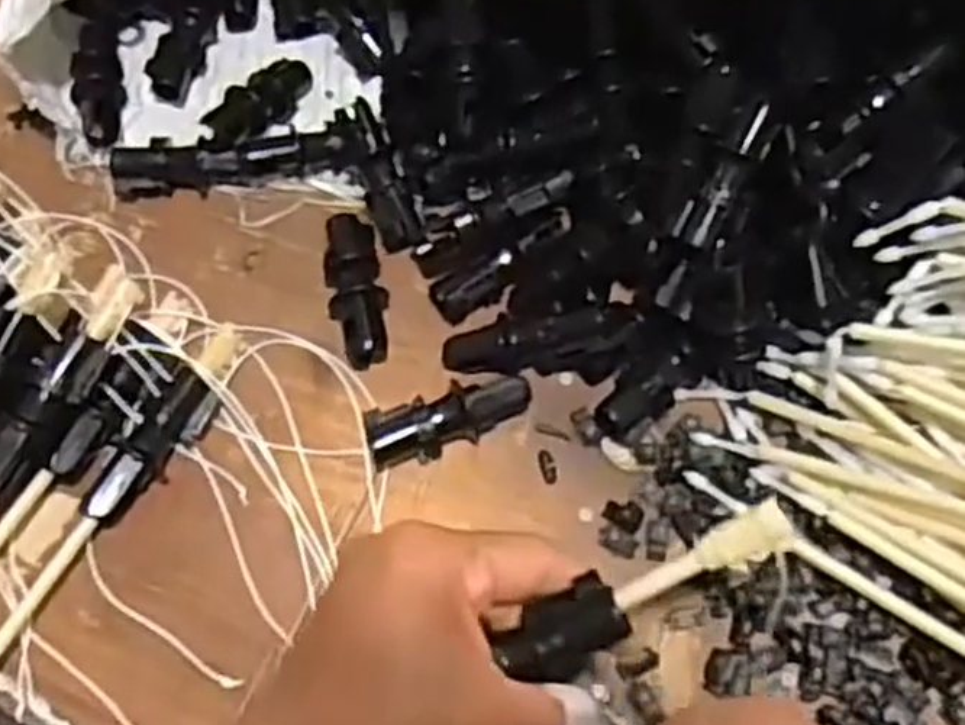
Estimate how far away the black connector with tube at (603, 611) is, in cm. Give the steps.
Opposite edges: (501, 670), (777, 505)
Real span ≈ 9.1 cm
Span in the image = √((777 − 501)² + (670 − 505)²) = 322 px
Focal length ≈ 1060 px
Distance = focal length × real span / span in the image = 1060 × 9.1 / 322 = 30.0 cm
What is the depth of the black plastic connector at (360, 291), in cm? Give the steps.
Opposite edges: (343, 212), (365, 371)
Real span ≈ 6.8 cm
Span in the image = √((365 − 343)² + (371 − 212)²) = 161 px
Distance = focal length × real span / span in the image = 1060 × 6.8 / 161 = 44.8 cm
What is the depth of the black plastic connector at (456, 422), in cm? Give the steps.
Opposite edges: (367, 445), (531, 392)
Real span ≈ 6.9 cm
Span in the image = √((531 − 367)² + (445 − 392)²) = 172 px
Distance = focal length × real span / span in the image = 1060 × 6.9 / 172 = 42.5 cm
